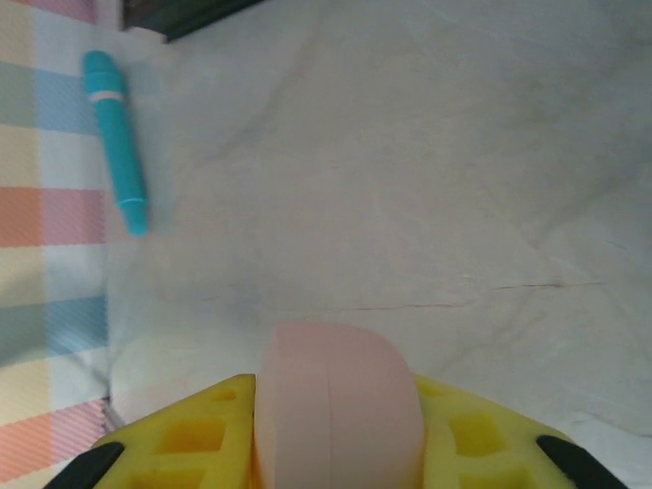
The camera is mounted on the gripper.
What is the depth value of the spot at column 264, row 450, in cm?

Approximately 6.0 cm

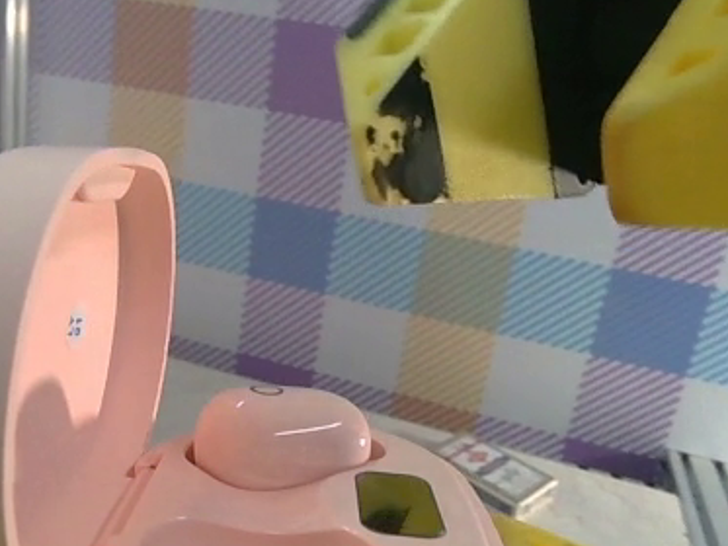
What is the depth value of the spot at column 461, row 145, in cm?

Approximately 14.7 cm

